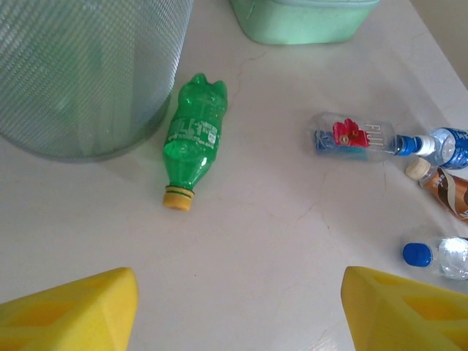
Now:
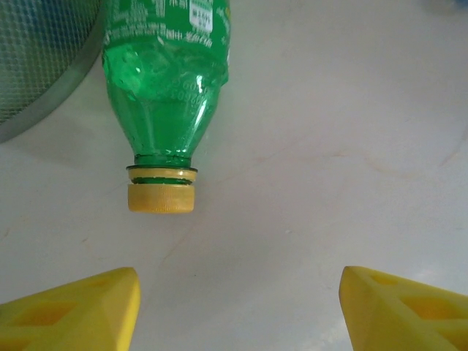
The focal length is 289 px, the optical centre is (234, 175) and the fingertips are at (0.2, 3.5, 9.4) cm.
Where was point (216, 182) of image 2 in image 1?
[199, 203]
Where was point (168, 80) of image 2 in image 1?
[194, 157]
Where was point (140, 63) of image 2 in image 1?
[186, 149]
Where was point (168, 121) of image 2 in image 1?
[188, 171]
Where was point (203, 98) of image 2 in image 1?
[204, 165]
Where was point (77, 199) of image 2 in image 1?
[129, 197]
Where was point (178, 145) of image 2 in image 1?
[190, 181]
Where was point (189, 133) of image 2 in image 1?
[195, 177]
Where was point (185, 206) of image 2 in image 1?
[186, 206]
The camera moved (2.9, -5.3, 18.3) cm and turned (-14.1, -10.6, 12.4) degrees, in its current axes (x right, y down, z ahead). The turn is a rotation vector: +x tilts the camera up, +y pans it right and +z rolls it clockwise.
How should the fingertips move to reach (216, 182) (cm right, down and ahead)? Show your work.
Same point in image 1: (199, 203)
Lens distortion: small
With the camera's turn undone = (199, 203) rotated by (14.1, 10.6, -12.4) degrees = (252, 133)
Disparity in y = 133 − 182 = -49 px
Pixels from centre = 133 − 175 = -42 px
Depth = (focal length × move down − pixels from centre × move ahead) ÷ disparity = (289 × (-5.3) − (-42) × 18.3) ÷ (-49) = (-1531.7 − (-768.6)) ÷ (-49) = -763.1 ÷ (-49) = 15.6 cm
Right of the camera = (x − centre x) × depth ÷ focal length = (216 − 234) × 15.6 ÷ 289 = -1.0 cm
Down from the camera = (y − centre y) × depth ÷ focal length = (182 − 175) × 15.6 ÷ 289 = 0.4 cm
Offset = (right, down, depth) − fingertips = (-1.0, 0.4, 15.6) − (0.2, 3.5, 9.4) = (-1.2, -3.1, 6.2) cm
Between the fingers? no
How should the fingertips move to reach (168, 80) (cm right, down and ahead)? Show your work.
Same point in image 1: (194, 157)
Lens distortion: small
With the camera's turn undone = (194, 157) rotated by (14.1, 10.6, -12.4) degrees = (236, 88)
Disparity in x = 236 − 168 = 68 px
Pixels from centre = 236 − 234 = 2 px
Depth = (focal length × move right − pixels from centre × move ahead) ÷ disparity = (289 × 2.9 − 2 × 18.3) ÷ 68 = (838.1 − 36.6) ÷ 68 = 801.5 ÷ 68 = 11.8 cm
Right of the camera = (x − centre x) × depth ÷ focal length = (168 − 234) × 11.8 ÷ 289 = -2.7 cm
Down from the camera = (y − centre y) × depth ÷ focal length = (80 − 175) × 11.8 ÷ 289 = -3.9 cm
Offset = (right, down, depth) − fingertips = (-2.7, -3.9, 11.8) − (0.2, 3.5, 9.4) = (-2.9, -7.4, 2.4) cm
Between the fingers? no
